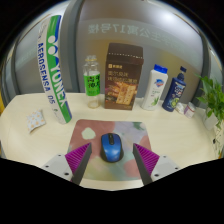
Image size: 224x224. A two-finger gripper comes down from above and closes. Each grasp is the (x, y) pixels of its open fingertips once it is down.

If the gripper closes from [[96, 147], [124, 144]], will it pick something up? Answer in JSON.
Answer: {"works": true}

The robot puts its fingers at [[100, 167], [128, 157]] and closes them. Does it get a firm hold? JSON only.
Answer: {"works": false, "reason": "slips"}

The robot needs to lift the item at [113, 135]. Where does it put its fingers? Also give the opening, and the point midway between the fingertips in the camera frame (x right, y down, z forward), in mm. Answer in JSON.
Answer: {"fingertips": [[96, 147], [125, 148]], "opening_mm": 82, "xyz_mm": [-2, 103, 232]}

